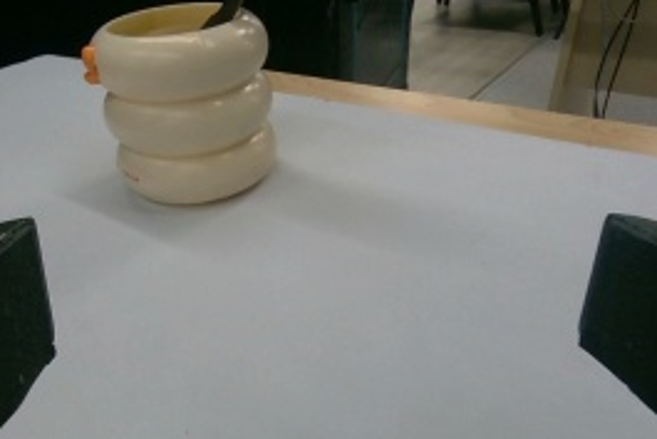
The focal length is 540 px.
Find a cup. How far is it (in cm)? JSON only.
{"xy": [177, 70], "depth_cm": 27.8}
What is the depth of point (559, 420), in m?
0.188
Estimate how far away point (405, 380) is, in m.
0.208
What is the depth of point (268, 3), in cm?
143.5
